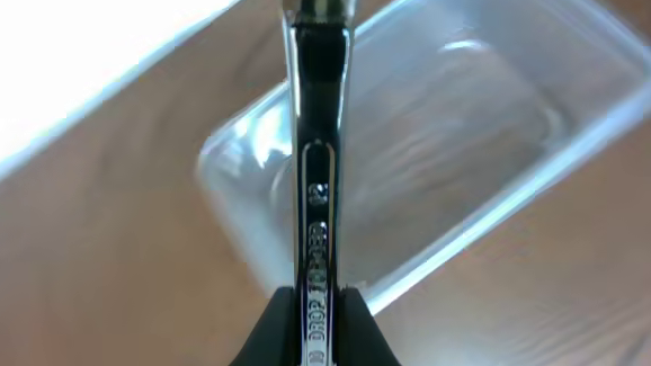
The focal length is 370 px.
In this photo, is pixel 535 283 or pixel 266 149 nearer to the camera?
pixel 535 283

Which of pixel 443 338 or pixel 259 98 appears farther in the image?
pixel 259 98

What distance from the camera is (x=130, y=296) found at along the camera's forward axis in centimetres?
38.9

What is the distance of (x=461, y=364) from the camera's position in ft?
1.040

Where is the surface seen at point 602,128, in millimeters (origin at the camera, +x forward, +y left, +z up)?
(344, -261, 51)

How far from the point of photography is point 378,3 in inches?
16.68

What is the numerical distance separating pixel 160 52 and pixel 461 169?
0.388m

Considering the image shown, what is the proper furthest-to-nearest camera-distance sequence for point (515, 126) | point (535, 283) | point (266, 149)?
point (266, 149) > point (515, 126) > point (535, 283)

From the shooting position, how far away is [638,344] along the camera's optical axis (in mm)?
298

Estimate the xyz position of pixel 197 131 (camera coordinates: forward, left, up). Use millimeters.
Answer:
(426, 150, 61)

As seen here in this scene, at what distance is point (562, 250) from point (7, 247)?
60.6cm

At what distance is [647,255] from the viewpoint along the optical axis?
1.023 ft

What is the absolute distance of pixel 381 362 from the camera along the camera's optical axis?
60 millimetres

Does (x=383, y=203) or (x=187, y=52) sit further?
(x=187, y=52)

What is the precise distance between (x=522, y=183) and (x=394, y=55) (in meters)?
0.187

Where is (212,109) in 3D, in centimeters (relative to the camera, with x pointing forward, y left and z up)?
(42.9, 13.4, 8.7)

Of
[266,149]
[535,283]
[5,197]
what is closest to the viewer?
[535,283]

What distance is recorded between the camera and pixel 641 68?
35.1 centimetres

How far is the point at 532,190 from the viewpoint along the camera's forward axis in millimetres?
341

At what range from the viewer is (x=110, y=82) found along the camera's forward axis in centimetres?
45.3

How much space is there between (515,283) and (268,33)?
37.9cm

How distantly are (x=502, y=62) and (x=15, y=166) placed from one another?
60.3 cm

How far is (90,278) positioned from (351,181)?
0.310 meters
